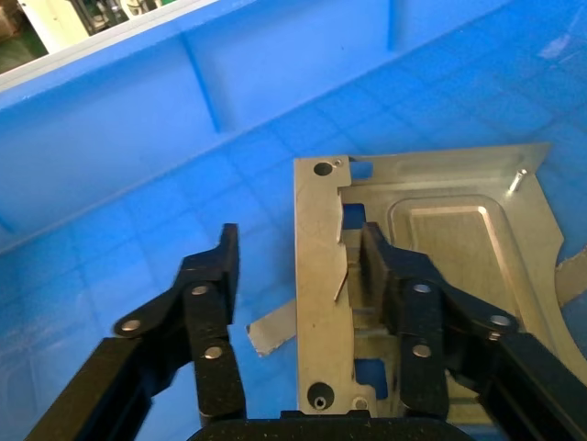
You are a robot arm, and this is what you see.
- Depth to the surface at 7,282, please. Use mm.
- The surface at 7,282 sits about 232 millimetres away.
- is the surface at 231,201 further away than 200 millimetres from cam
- yes
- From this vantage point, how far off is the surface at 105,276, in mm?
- Approximately 227 millimetres.
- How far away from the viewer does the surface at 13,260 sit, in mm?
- It's 240 millimetres away.
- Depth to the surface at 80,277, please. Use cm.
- Around 22.8 centimetres.
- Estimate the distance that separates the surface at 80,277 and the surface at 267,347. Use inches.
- About 4.9 inches.
